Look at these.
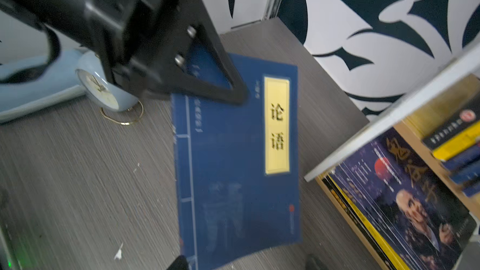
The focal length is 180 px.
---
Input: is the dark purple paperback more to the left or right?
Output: right
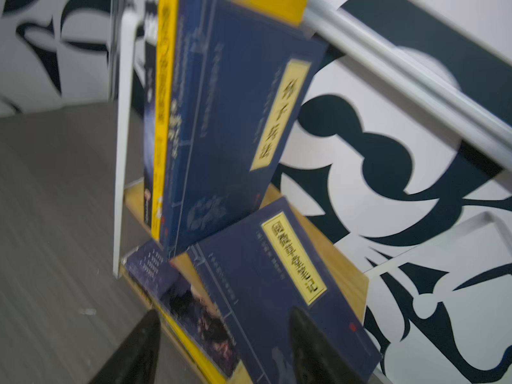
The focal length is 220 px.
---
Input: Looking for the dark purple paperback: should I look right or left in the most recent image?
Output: left
